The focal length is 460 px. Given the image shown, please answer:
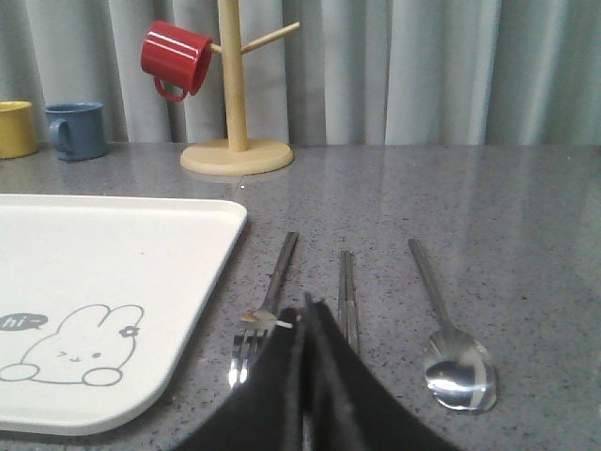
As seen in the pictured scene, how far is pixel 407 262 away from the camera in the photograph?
0.35 m

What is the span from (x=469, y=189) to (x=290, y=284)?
0.27m

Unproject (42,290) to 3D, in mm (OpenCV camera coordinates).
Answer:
(-175, 52, 320)

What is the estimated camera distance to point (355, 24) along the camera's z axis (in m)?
0.62

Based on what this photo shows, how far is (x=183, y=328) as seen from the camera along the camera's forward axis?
25.8 cm

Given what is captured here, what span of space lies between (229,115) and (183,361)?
41.3 centimetres

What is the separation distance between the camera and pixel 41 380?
0.796 ft

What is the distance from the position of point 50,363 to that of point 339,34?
1.729 ft

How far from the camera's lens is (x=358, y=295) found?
0.31m

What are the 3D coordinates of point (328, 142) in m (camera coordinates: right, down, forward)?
(0.046, -0.108, 0.689)

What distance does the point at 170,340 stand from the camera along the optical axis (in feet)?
0.88

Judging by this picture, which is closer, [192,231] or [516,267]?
[516,267]

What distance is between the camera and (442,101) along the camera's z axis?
2.181 ft

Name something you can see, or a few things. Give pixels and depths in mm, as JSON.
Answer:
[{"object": "fork", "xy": [268, 304], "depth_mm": 297}, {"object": "spoon", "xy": [450, 339], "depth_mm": 264}]

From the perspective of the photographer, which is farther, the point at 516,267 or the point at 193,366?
the point at 516,267

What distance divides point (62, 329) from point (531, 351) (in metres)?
0.27

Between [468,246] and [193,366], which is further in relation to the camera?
[468,246]

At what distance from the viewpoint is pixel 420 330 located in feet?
0.91
